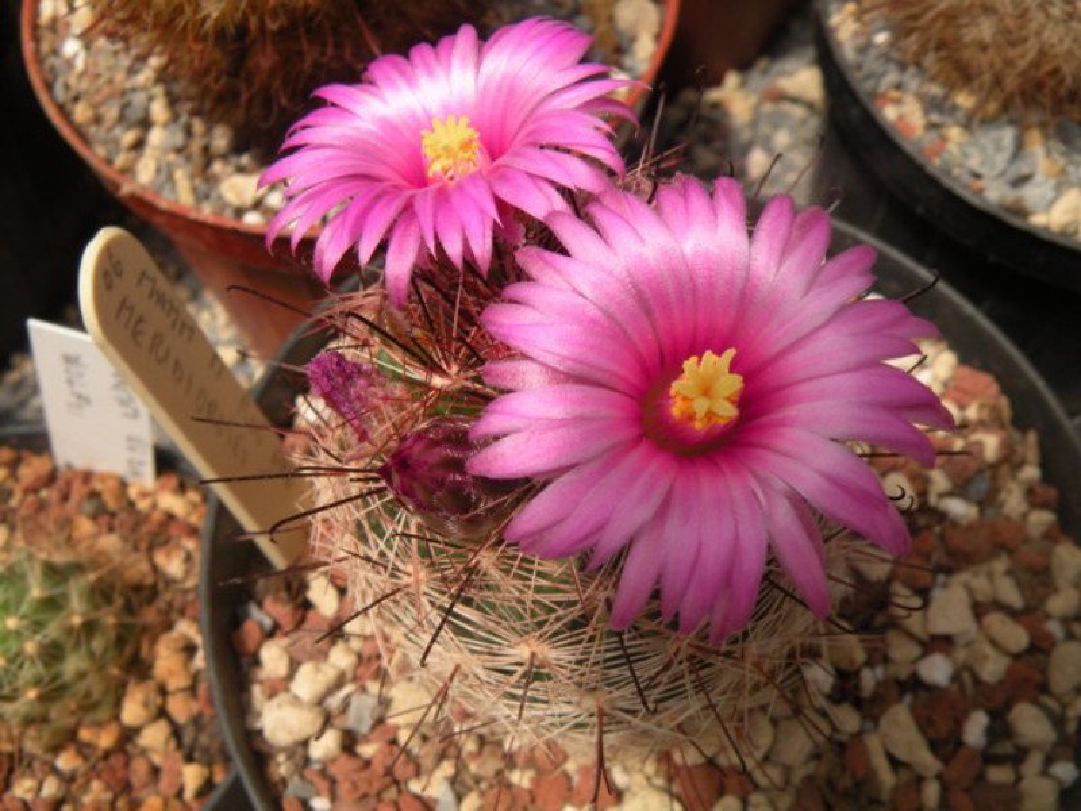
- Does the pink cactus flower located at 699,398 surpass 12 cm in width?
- no
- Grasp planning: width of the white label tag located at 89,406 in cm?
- 1.7 cm
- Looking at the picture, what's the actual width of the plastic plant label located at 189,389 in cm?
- 1.2 cm
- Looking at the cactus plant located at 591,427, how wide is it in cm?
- 6.9 cm
